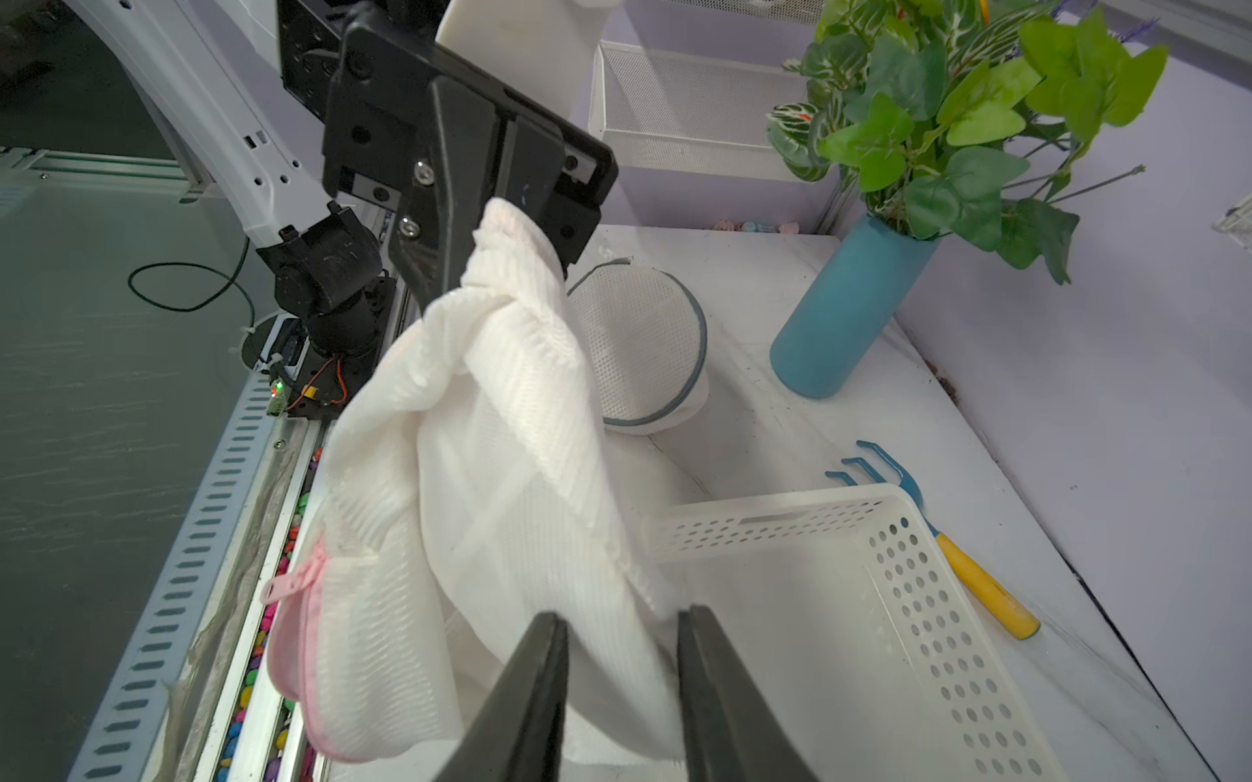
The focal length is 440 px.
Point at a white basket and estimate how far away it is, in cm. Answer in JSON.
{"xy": [680, 109], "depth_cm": 60.9}
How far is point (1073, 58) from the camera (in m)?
0.25
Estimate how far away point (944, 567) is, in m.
0.36
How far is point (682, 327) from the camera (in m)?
0.42
